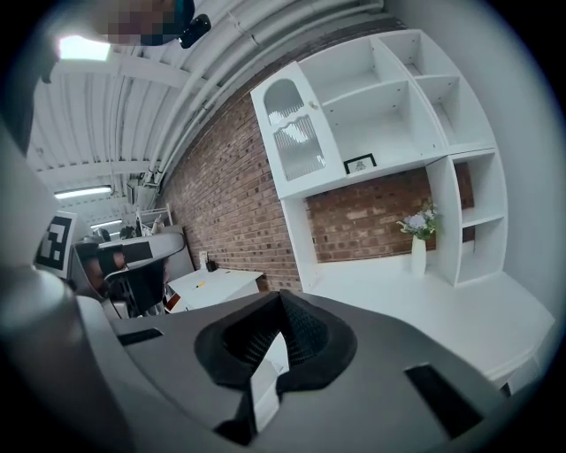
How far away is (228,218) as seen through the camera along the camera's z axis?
4.262 feet

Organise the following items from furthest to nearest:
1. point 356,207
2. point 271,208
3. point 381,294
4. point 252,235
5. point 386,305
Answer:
1. point 252,235
2. point 271,208
3. point 356,207
4. point 381,294
5. point 386,305

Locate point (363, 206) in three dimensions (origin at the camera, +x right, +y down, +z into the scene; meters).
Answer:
(0.470, -0.087, 0.684)

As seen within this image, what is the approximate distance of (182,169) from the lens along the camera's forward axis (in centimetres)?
173.4

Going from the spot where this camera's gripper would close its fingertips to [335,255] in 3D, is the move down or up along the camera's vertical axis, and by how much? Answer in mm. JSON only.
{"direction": "down", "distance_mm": 164}

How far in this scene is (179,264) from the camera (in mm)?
1732

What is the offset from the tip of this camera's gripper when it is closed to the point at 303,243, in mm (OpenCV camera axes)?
(127, 64, 593)

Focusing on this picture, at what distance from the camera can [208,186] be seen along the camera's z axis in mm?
1400

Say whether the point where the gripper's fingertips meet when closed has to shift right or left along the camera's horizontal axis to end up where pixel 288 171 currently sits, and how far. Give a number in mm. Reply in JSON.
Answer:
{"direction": "right", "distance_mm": 39}

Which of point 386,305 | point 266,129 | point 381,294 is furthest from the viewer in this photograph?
point 266,129

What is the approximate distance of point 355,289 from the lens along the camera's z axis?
54.9cm

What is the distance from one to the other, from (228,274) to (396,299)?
1354 mm

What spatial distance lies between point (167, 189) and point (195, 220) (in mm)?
1444

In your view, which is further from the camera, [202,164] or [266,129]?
[202,164]

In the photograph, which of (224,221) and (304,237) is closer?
(304,237)

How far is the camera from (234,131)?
1.08 m

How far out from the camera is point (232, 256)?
137.3 cm

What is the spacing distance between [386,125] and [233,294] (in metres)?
1.41

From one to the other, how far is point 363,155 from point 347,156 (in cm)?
8.8

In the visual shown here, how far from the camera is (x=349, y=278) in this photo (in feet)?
2.15

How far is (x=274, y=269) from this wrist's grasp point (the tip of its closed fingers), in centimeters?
105.8

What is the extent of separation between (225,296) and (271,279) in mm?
440

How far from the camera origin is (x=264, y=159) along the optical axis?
968 mm

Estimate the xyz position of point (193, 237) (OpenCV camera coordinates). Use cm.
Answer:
(-136.1, 24.3, 182.9)

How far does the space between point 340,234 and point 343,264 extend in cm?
18.9

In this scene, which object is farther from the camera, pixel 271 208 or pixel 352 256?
pixel 271 208

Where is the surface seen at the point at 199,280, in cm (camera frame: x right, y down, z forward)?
(-87.4, 63.1, 122.0)
